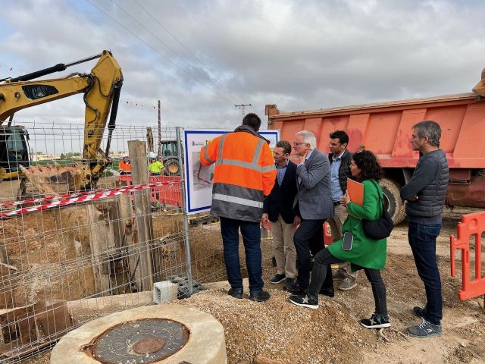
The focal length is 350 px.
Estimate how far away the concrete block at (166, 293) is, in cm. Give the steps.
Edge pixels: (152, 292), (177, 292)
Physical size: about 28.5 cm
Size in the image = 177 - 152 = 25 px
Distance from the camera = focal length * physical size / size in the image = 350 * 28.5 / 25 = 399.0 cm
